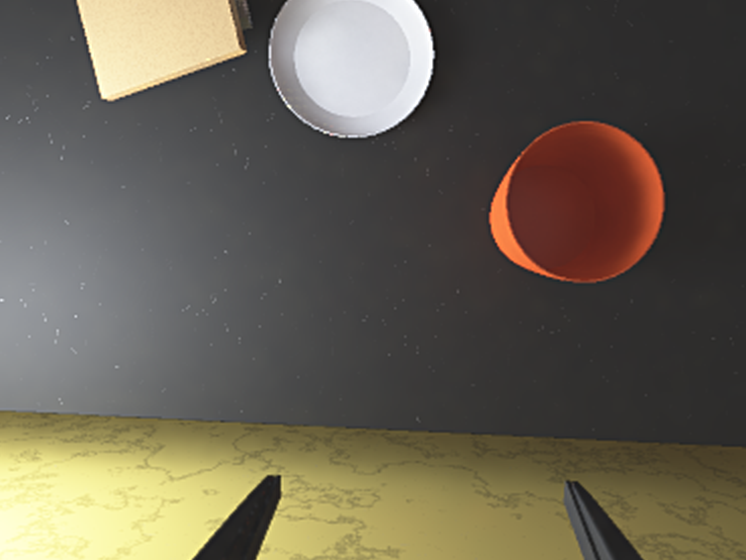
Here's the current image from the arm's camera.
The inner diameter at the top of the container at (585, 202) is 13.6cm.
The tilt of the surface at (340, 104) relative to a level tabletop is 1°.
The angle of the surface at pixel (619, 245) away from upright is 3°.
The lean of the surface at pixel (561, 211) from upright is 90°.
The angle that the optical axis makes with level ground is 86°.
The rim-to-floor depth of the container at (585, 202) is 16.0cm.
